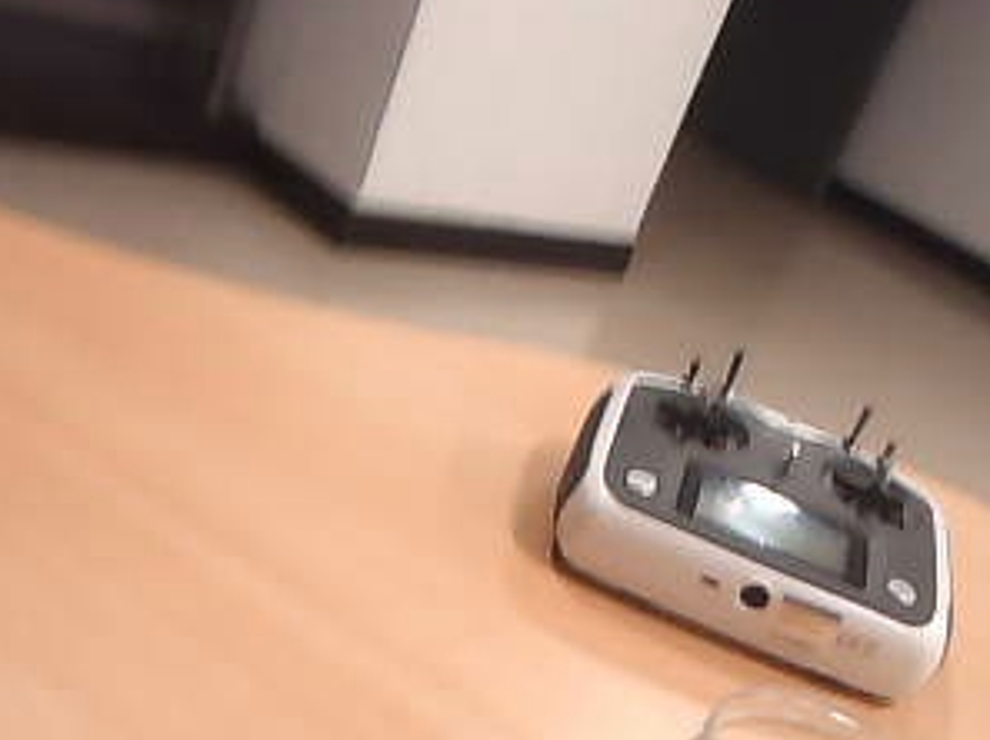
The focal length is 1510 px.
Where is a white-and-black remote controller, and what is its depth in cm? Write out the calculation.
Pixel: (711, 508)
Opposite edges: (580, 432), (949, 586)
Size in pixels = √((949 − 580)² + (586 − 432)²) = 400 px
Real size ≈ 17.2 cm
Depth = focal length × real size ÷ size in pixels = 1510 × 17.2 ÷ 400 = 64.9 cm
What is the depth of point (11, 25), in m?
3.186
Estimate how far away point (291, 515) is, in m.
0.589
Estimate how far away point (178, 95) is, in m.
3.543
